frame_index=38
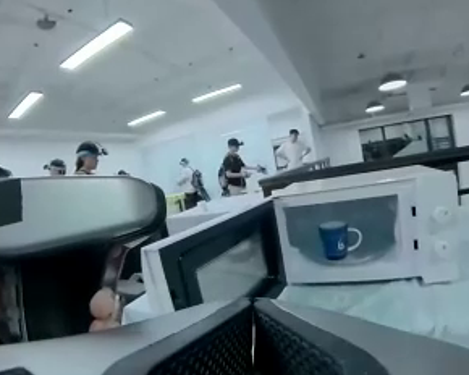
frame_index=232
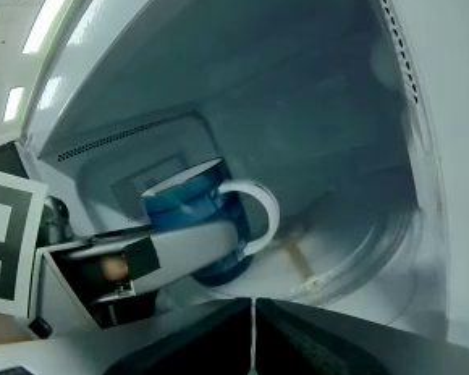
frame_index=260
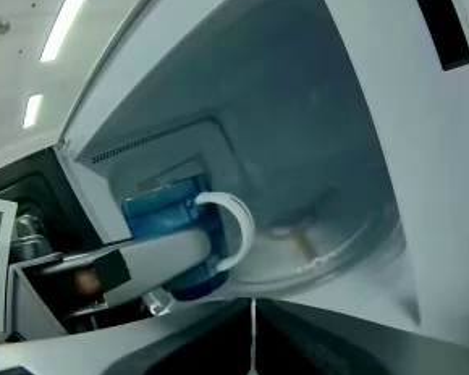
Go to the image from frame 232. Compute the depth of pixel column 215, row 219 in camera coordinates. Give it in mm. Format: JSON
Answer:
{"result_mm": 167}
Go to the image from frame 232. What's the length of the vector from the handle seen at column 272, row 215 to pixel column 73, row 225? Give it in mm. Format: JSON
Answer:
{"result_mm": 199}
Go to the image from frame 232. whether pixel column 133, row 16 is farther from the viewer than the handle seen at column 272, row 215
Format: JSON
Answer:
{"result": false}
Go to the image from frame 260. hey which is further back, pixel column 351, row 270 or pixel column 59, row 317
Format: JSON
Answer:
{"result": "pixel column 351, row 270"}
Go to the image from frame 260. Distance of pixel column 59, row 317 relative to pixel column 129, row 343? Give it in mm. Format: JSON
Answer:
{"result_mm": 81}
